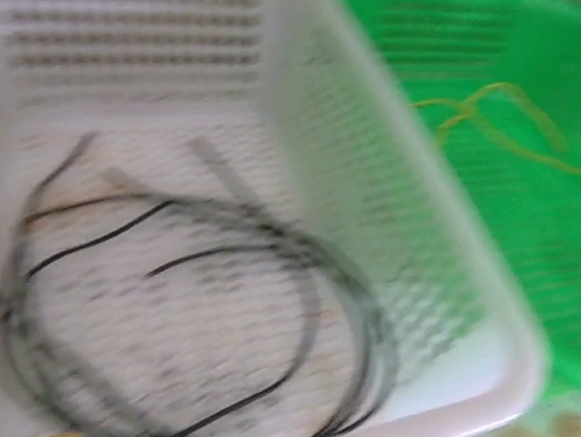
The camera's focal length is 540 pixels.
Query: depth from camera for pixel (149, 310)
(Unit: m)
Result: About 0.317m
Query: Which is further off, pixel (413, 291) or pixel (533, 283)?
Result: Pixel (533, 283)
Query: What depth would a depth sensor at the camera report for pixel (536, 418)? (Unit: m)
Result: About 0.302m
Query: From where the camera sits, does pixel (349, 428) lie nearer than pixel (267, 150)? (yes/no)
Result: Yes
